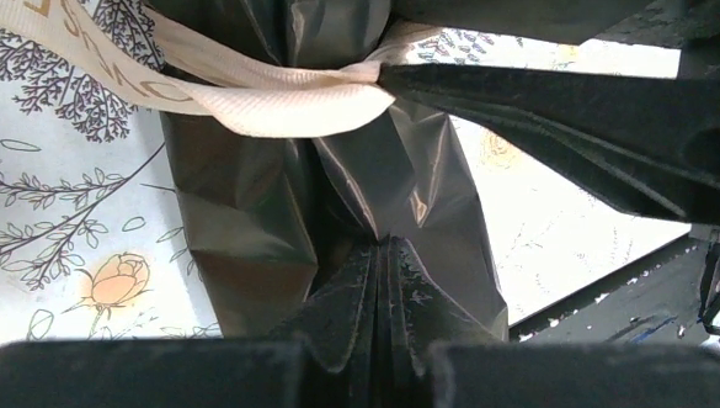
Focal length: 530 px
Prompt: What depth would a depth sensor at the camera report for the spot at pixel [644, 321]?
Options: 63.5 centimeters | 39.6 centimeters | 101.8 centimeters
Response: 39.6 centimeters

Prompt: Of the two, the spot at pixel [14, 30] and the spot at pixel [604, 123], which one is farther back?
Options: the spot at pixel [14, 30] | the spot at pixel [604, 123]
Response: the spot at pixel [14, 30]

Prompt: From the camera, how far is the spot at pixel [113, 17]?
Options: 15.0 centimeters | 10.0 centimeters
Response: 15.0 centimeters

Prompt: Identify the one closer to the camera: the spot at pixel [225, 139] or the spot at pixel [401, 310].
Options: the spot at pixel [401, 310] | the spot at pixel [225, 139]
Response: the spot at pixel [401, 310]

